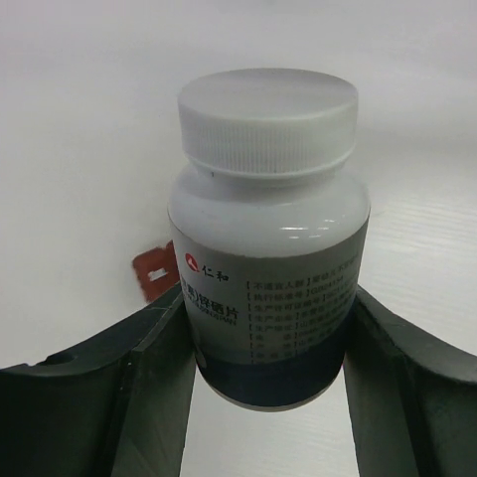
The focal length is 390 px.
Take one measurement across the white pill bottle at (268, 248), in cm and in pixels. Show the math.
Physical span ≈ 9.0 cm
Edges: (268, 69), (268, 410)
Span in pixels = 410 - 69 = 341 px
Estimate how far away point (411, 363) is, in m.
0.074
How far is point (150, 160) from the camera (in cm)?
33.8
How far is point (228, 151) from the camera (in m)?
0.072
